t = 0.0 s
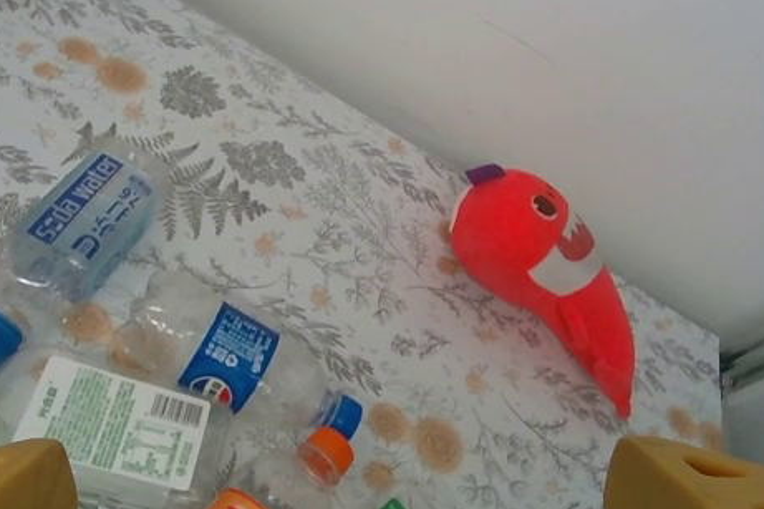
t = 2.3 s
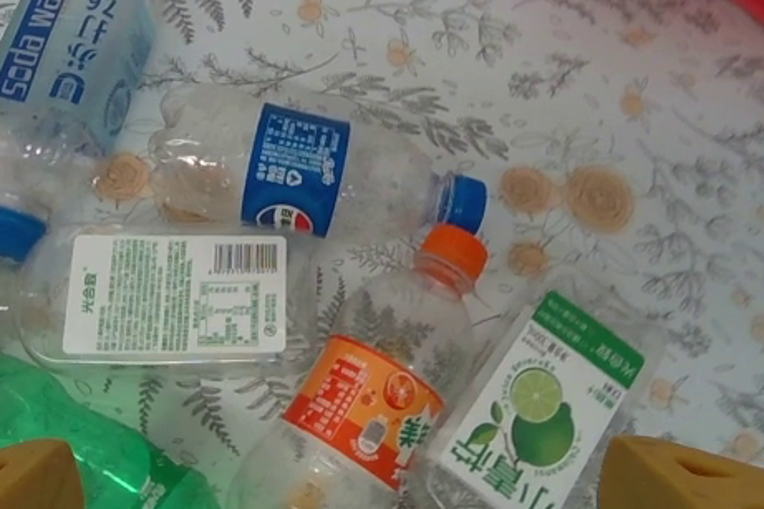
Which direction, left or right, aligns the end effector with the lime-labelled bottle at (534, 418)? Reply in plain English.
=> Relative to the gripper, the lime-labelled bottle at (534, 418) is on the right.
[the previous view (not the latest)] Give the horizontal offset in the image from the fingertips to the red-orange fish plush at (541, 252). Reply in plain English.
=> The horizontal offset in the image from the tool tip to the red-orange fish plush at (541, 252) is 15.5 centimetres right.
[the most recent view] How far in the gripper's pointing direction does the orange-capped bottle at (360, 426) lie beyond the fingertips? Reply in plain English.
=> Along the gripper's pointing direction, the orange-capped bottle at (360, 426) lies ahead of the fingertips by 12.3 centimetres.
